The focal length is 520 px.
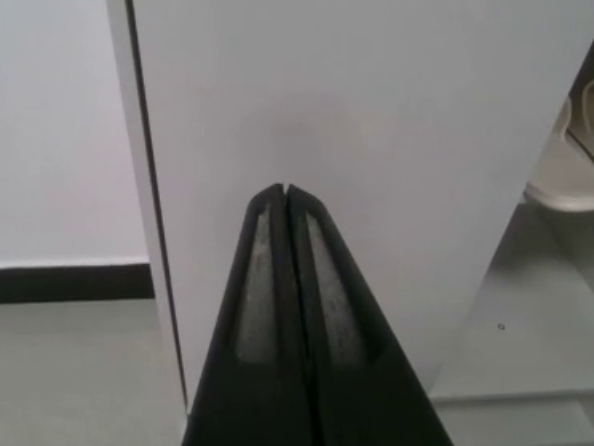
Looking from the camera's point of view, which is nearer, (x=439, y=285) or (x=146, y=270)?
(x=439, y=285)

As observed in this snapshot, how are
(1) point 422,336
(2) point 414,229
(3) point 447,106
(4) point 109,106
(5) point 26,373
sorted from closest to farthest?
(3) point 447,106 < (2) point 414,229 < (1) point 422,336 < (4) point 109,106 < (5) point 26,373

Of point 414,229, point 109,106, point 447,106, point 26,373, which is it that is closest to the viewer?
point 447,106

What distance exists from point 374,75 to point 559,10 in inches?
4.25

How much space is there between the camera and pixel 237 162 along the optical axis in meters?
0.35

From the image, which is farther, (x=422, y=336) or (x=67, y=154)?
(x=67, y=154)

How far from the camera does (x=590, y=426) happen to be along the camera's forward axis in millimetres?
764

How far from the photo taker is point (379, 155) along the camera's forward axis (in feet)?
1.20

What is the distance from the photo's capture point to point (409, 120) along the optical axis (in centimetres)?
35.0

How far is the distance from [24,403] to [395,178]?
25.71 inches

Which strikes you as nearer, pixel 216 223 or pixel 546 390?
pixel 216 223

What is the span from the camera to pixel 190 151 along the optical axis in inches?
13.31

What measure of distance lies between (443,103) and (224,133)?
141mm

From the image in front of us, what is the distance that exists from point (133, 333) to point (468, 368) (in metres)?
0.50

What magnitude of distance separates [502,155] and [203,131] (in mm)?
208

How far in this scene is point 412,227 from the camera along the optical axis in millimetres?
415

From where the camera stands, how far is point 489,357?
2.194ft

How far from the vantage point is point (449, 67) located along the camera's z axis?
1.076ft

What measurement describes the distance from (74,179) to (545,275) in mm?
677

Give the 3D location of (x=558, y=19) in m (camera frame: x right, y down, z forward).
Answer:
(0.150, -0.117, 0.317)

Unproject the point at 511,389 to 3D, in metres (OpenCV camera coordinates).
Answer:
(0.251, 0.196, 0.642)

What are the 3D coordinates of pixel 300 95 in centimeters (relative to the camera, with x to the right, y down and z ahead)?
(0.2, -7.9, 32.4)

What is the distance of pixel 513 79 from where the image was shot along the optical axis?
340 mm
